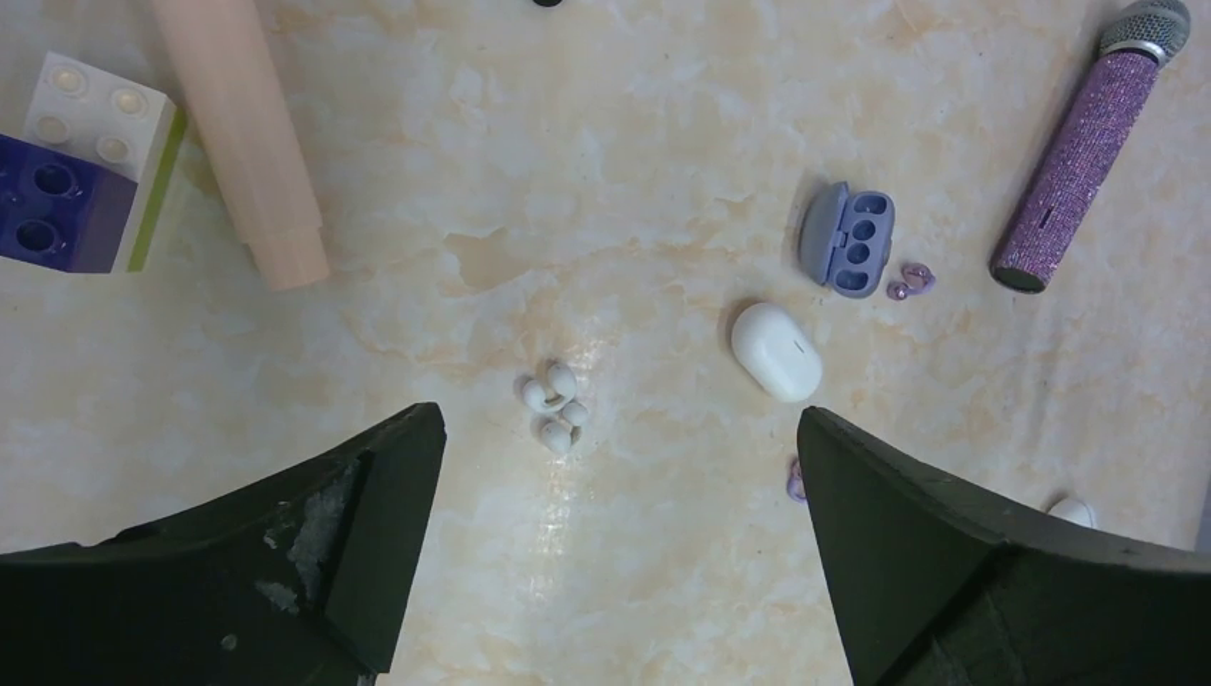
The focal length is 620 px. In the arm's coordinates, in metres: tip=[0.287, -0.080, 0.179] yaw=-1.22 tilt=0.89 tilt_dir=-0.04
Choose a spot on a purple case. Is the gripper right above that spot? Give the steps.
Purple case: pixel (851, 220)
Going straight down, the gripper lands at: (469, 361)
Gap right in the image ≈ 0.220 m
Gap up in the image ≈ 0.076 m
Image right, in the arm's axes = (cos(yaw), sin(yaw)) = (cos(-1.22), sin(-1.22)) = (0.344, -0.939)
Image up, in the arm's axes = (-sin(yaw), cos(yaw)) = (0.939, 0.344)
Move = gap right · image right + gap up · image up = 0.220 · (0.344, -0.939) + 0.076 · (0.939, 0.344) = (0.147, -0.180) m
New position = tip + move = (0.287, -0.080) + (0.147, -0.180) = (0.434, -0.260) m
Distance to move = √(0.147² + (-0.180)²) = 0.232 m
Lined up (within 0.02 m)? 0.232 ≥ 0.02, so no
